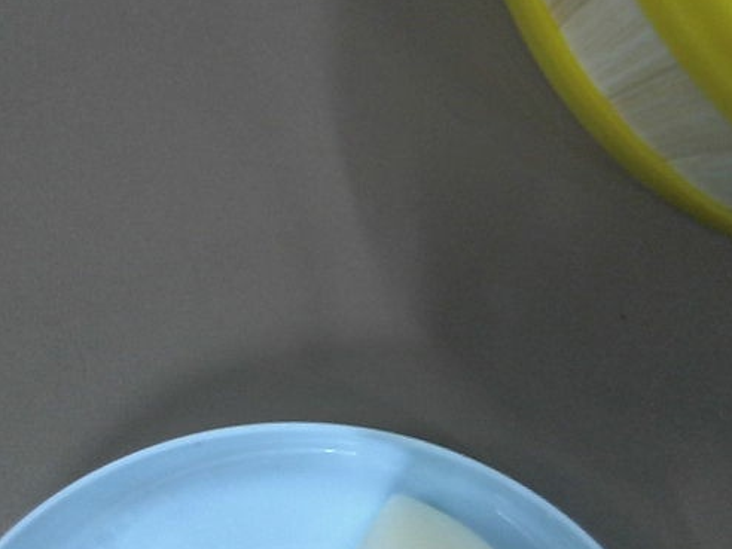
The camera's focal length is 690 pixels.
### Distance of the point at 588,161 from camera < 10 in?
Yes.

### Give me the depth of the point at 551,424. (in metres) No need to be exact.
0.17 m.

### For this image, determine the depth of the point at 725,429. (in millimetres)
167 mm.

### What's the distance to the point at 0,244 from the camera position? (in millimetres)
163 mm.

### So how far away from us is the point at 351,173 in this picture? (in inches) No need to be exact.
6 in.

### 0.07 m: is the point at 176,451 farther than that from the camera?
Yes.

